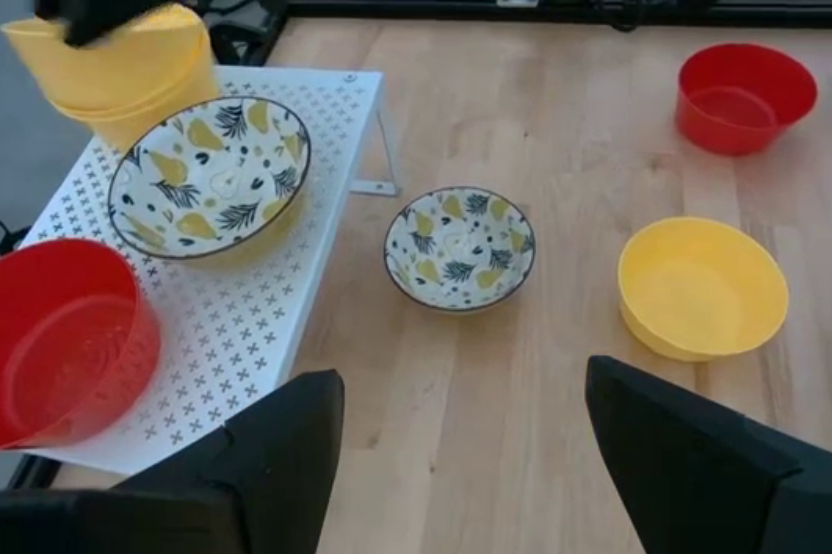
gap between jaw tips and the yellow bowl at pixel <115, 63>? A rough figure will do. 32cm
